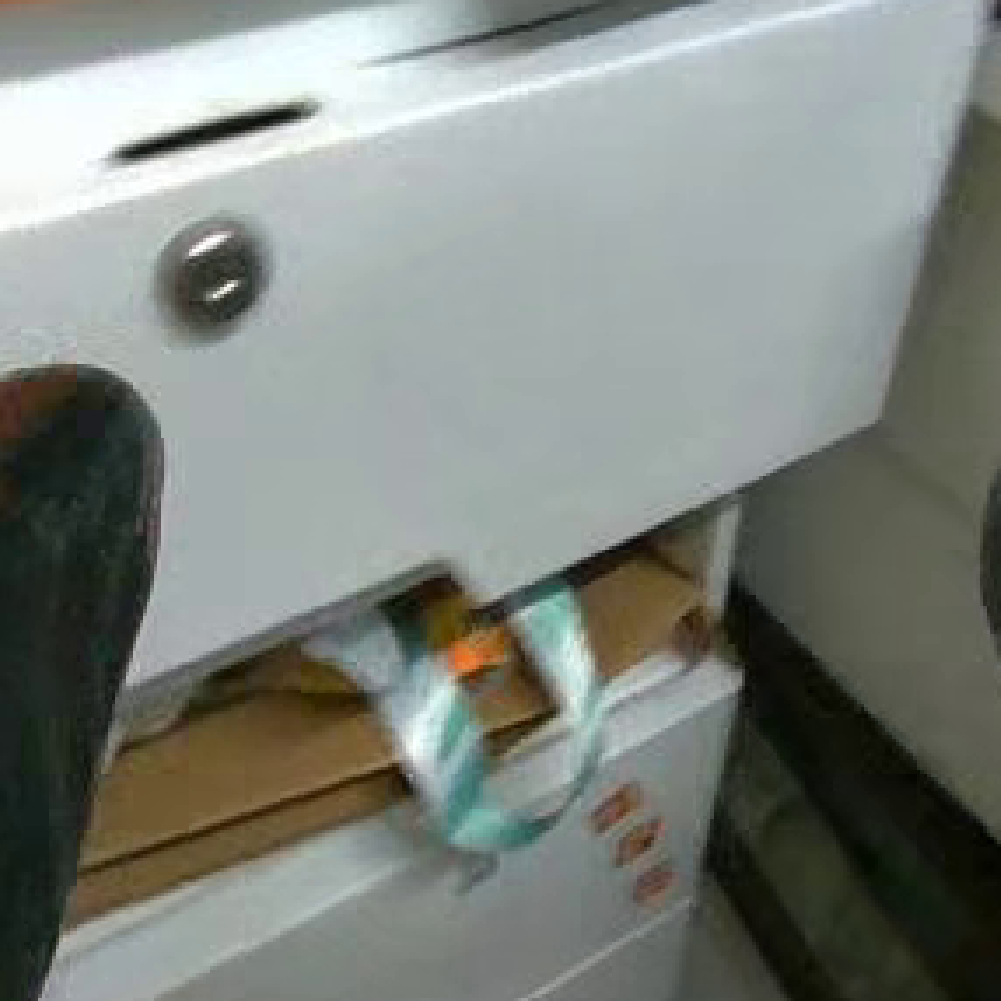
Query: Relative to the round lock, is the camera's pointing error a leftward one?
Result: no
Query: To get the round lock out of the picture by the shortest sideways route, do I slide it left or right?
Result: left
